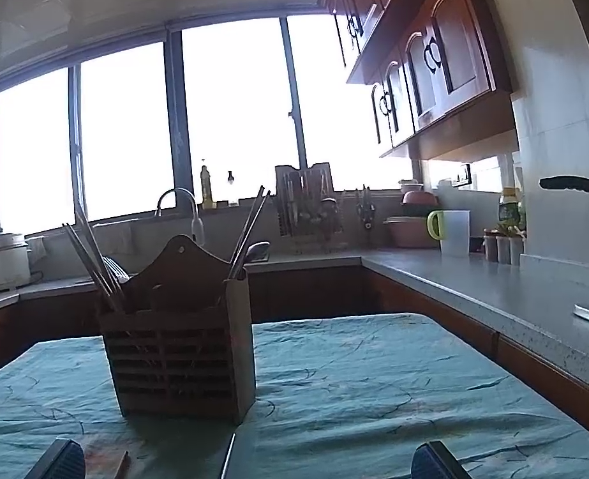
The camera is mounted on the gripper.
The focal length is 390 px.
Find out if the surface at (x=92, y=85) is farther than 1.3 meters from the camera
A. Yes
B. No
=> A
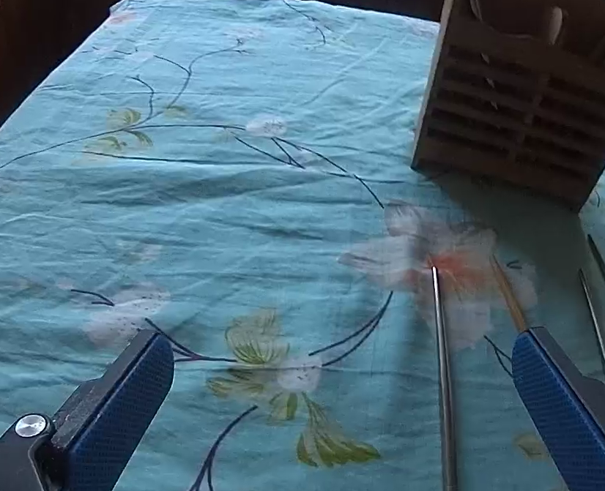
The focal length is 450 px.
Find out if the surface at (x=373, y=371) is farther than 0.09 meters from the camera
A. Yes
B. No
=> A
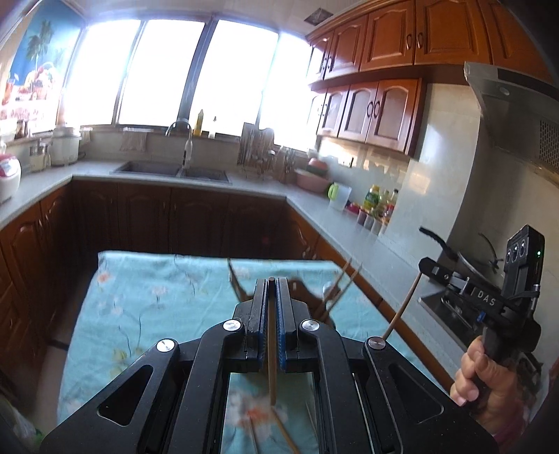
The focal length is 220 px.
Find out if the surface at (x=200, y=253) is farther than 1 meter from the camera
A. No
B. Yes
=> B
